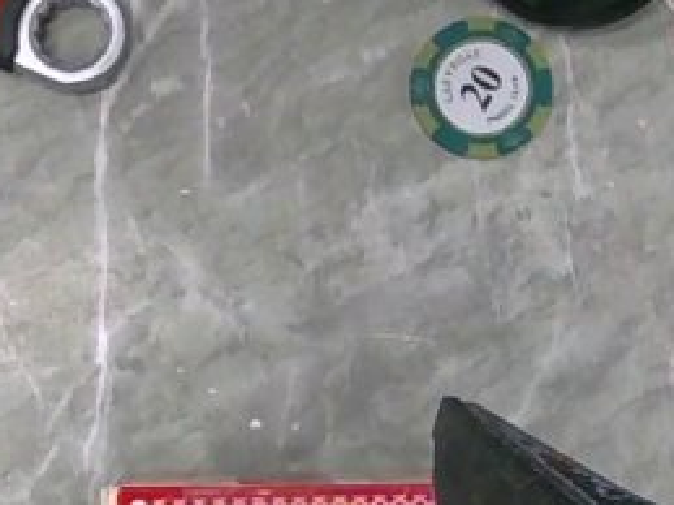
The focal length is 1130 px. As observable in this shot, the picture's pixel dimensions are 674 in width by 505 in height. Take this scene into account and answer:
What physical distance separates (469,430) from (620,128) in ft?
0.71

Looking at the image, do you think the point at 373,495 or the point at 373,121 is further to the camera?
the point at 373,121

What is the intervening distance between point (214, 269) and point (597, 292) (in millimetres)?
108

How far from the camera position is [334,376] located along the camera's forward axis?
0.32 m

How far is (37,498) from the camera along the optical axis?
1.002 feet

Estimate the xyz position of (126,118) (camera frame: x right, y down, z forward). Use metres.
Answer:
(-0.060, -0.038, 0.317)

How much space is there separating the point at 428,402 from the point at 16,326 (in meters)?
0.12

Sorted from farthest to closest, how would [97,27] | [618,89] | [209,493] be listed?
[618,89]
[97,27]
[209,493]

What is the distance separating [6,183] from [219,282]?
67 mm

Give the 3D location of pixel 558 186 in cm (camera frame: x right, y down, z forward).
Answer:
(6.1, -1.8, 33.3)

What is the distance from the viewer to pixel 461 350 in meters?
0.33

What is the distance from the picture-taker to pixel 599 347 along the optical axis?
0.33 m

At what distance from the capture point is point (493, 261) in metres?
0.33

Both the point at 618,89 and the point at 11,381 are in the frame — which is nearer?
the point at 11,381

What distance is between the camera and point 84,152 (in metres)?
0.31

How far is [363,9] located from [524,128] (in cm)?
5.7

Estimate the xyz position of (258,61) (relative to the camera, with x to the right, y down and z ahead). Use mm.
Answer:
(-23, -54, 323)

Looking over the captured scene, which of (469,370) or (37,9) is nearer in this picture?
(37,9)

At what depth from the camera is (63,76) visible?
11.96 inches

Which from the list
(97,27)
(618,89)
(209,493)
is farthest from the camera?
(618,89)

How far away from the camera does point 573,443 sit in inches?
12.90

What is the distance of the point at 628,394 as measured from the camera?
1.085 ft

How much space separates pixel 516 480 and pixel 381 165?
21.2cm
